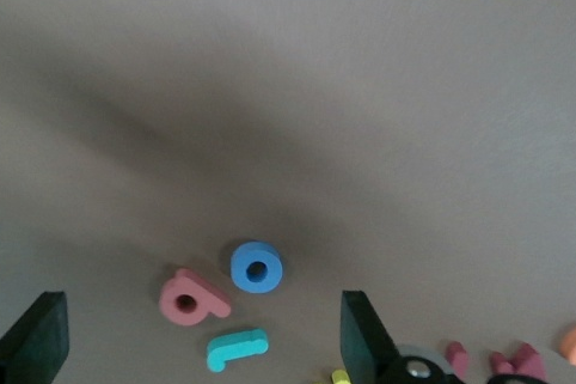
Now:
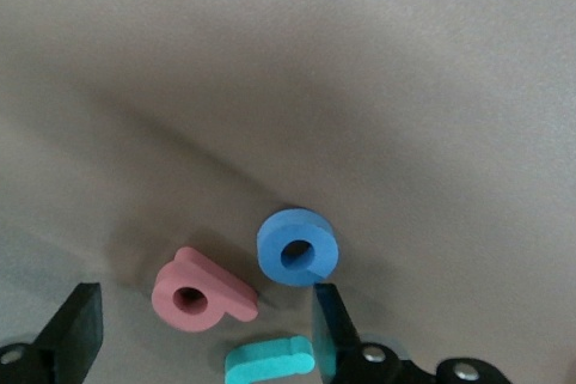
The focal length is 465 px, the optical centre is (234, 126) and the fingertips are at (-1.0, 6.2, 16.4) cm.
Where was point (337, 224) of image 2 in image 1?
[282, 250]
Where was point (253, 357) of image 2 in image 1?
[227, 342]
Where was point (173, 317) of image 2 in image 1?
[173, 315]
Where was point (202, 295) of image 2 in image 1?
[193, 300]
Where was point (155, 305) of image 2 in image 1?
[161, 308]
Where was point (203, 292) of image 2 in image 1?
[194, 298]
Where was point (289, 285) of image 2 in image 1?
[252, 292]
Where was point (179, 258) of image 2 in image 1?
[178, 275]
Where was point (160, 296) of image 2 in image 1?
[165, 301]
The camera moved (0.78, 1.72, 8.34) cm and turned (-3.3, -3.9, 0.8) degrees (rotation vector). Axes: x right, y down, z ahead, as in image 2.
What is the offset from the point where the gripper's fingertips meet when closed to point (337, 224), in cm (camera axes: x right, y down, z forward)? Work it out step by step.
Same point in image 1: (282, 250)
Lens distortion: small
Without the rotation = (282, 250) rotated by (3.3, 3.9, -0.8) degrees = (315, 222)
Parallax in x = 315 − 337 = -22 px
Pixels from centre = 315 − 234 = 81 px
Depth = (focal length × move right − pixels from centre × move ahead) / parallax = (465 × 0.78 − 81 × 8.34) / (-22) = (362.7 − 675.54) / (-22) = -312.84 / (-22) = 14.2 cm
Right of the camera = (x − centre x) × depth / focal length = (337 − 234) × 14.2 / 465 = 3.1 cm
Down from the camera = (y − centre y) × depth / focal length = (224 − 126) × 14.2 / 465 = 3.0 cm
Offset = (right, down, depth) − fingertips = (3.1, 3.0, 14.2) − (-1.0, 6.2, 16.4) = (4.1, -3.2, -2.2) cm
Between the fingers? no
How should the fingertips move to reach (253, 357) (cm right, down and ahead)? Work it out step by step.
Same point in image 1: (227, 342)
Lens distortion: small
Without the rotation = (227, 342) rotated by (3.3, 3.9, -0.8) degrees = (261, 310)
Parallax in y = 310 − 357 = -47 px
Pixels from centre = 310 − 126 = 184 px
Depth = (focal length × move down − pixels from centre × move ahead) / parallax = (465 × 1.72 − 184 × 8.34) / (-47) = (799.8 − 1534.56) / (-47) = -734.76 / (-47) = 15.6 cm
Right of the camera = (x − centre x) × depth / focal length = (253 − 234) × 15.6 / 465 = 0.6 cm
Down from the camera = (y − centre y) × depth / focal length = (357 − 126) × 15.6 / 465 = 7.7 cm
Offset = (right, down, depth) − fingertips = (0.6, 7.7, 15.6) − (-1.0, 6.2, 16.4) = (1.6, 1.5, -0.8) cm
Between the fingers? maybe
